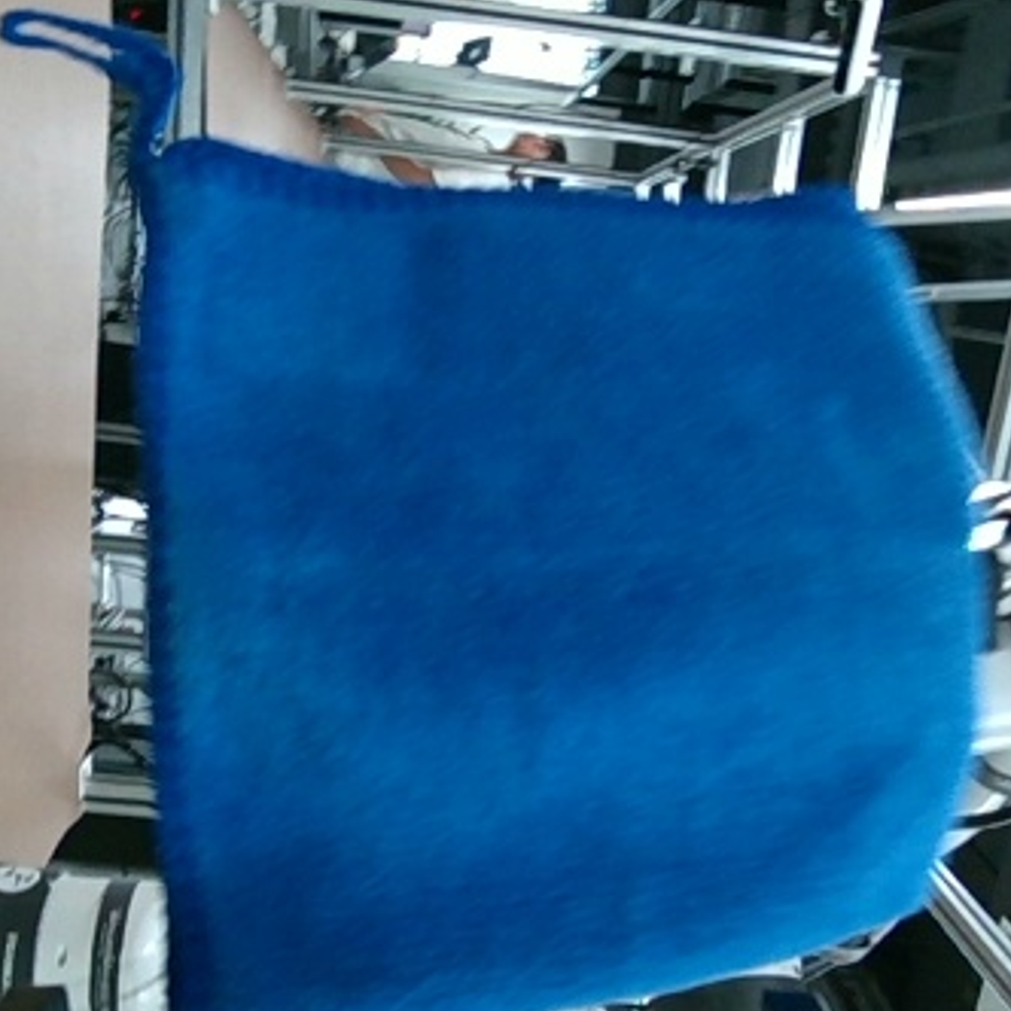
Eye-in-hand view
- Ignore everything else; how wide is the towel at pixel (540, 589)? Not visible? Then just say none.
- 0.14 metres
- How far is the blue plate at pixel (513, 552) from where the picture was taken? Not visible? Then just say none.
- none
